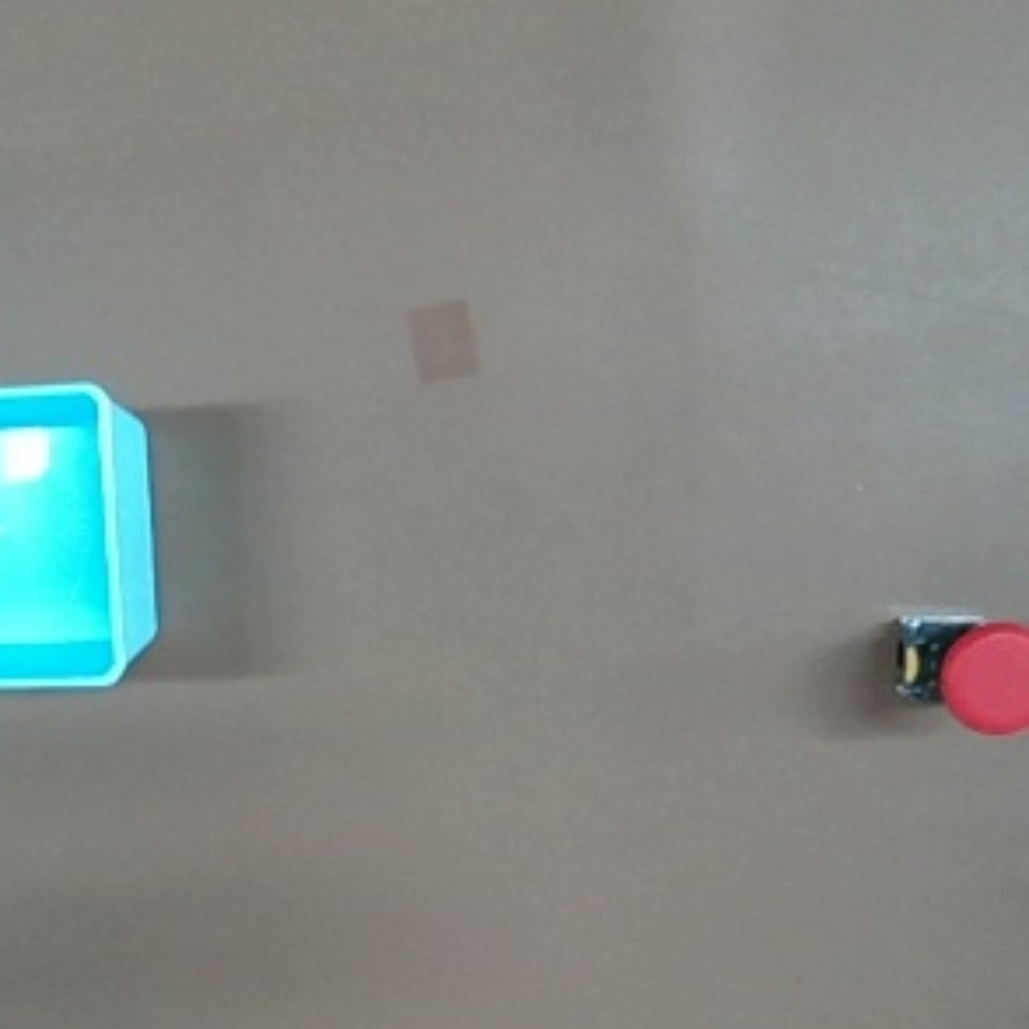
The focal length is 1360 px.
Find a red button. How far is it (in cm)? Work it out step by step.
Location: (1002, 666)
Opposite edges: (999, 624), (999, 733)
Size in the image = 733 − 624 = 109 px
Actual size ≈ 3.7 cm
Distance = focal length × actual size / size in the image = 1360 × 3.7 / 109 = 46.2 cm
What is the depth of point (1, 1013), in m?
0.585
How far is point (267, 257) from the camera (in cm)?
54.0
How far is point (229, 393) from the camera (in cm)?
54.7
